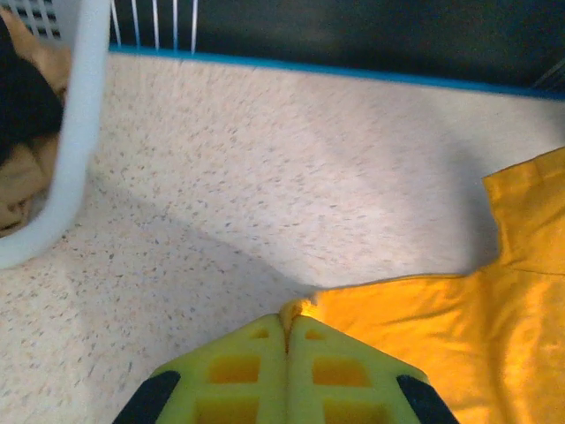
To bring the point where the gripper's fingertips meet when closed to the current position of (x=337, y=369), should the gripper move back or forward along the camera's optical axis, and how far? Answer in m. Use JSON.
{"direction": "back", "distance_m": 0.022}

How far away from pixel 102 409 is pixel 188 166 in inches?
7.48

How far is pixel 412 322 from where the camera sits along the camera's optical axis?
0.296 metres

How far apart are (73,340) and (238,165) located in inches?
7.31

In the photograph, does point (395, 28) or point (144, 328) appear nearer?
point (144, 328)

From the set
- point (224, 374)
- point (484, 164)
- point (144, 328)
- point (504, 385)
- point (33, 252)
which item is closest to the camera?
point (224, 374)

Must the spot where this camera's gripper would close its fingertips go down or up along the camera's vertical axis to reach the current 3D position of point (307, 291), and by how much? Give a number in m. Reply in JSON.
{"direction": "down", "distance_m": 0.032}

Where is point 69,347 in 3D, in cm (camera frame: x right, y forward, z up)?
(-14.2, 22.6, -9.0)

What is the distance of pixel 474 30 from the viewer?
1.328ft

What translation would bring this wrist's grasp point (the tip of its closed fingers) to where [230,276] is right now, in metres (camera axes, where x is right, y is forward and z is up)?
(-0.042, 0.180, -0.018)

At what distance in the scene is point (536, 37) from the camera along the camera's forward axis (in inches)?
16.91

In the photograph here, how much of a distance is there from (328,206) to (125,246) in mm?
178

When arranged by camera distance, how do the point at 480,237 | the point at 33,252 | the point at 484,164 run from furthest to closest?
1. the point at 484,164
2. the point at 480,237
3. the point at 33,252

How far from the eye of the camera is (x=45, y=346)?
222 mm

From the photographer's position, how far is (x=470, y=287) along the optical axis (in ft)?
1.052

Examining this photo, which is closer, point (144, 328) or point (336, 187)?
point (144, 328)

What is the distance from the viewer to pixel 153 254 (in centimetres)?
26.5

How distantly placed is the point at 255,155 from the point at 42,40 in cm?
20.9

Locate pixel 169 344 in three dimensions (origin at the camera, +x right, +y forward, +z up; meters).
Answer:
(-0.080, 0.243, -0.094)

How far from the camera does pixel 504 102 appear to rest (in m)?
0.471

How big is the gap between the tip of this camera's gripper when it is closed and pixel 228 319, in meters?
0.179

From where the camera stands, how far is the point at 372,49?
1.343ft

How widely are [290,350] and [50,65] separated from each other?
0.995 ft

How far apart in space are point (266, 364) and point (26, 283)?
0.241 m

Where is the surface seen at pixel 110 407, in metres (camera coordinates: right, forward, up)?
(-0.110, 0.219, -0.126)

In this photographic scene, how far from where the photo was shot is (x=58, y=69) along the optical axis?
270 mm

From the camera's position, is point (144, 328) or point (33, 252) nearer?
point (33, 252)
